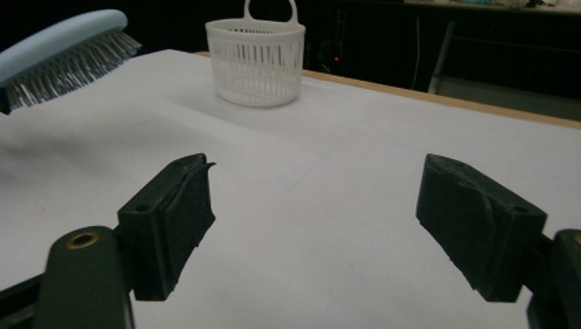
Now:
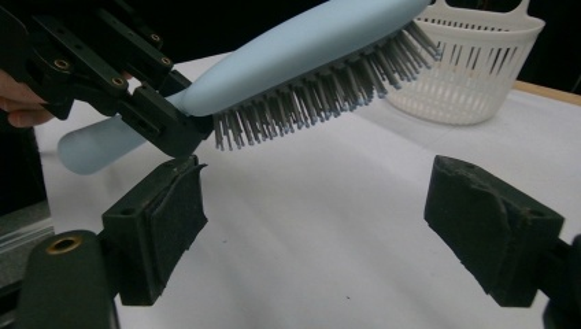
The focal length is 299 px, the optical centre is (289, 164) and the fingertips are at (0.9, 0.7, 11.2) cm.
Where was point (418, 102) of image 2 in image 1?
[239, 93]
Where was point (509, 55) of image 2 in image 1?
[288, 50]
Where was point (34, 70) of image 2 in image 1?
out of view
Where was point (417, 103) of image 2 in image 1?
[238, 94]
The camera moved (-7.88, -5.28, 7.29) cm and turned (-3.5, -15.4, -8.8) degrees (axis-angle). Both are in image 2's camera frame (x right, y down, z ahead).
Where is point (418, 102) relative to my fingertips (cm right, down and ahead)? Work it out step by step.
Match in image 1: (239, 93)
Lens distortion: small
Corrected for the turn = (239, 93) rotated by (3.5, 15.4, 8.8) degrees = (333, 73)
Disparity in x = 333 - 418 = -85 px
Pixels from centre = 333 - 289 = 44 px
Depth = (focal length * move right - pixels from centre * move ahead) / disparity = (299 * (-7.88) - 44 * 7.29) / (-85) = (-2356.12 - 320.76) / (-85) = -2676.88 / (-85) = 31.5 cm
Right of the camera = (x - centre x) * depth / focal length = (418 - 289) * 31.5 / 299 = 13.6 cm
Down from the camera = (y - centre y) * depth / focal length = (102 - 164) * 31.5 / 299 = -6.5 cm
Offset = (right, down, depth) - fingertips = (13.6, -6.5, 31.5) - (0.9, 0.7, 11.2) = (12.7, -7.2, 20.3) cm
Between the fingers? no
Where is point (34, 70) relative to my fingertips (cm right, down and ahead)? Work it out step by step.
Match in image 1: out of view, so can't triangulate
Estimated depth: about 12.9 cm
Right of the camera = (x - centre x) * depth / focal length = (34 - 289) * 12.9 / 299 = -11.0 cm
Down from the camera = (y - centre y) * depth / focal length = (70 - 164) * 12.9 / 299 = -4.1 cm
Offset = (right, down, depth) - fingertips = (-11.0, -4.1, 12.9) - (0.9, 0.7, 11.2) = (-11.9, -4.8, 1.7) cm
Between the fingers? no
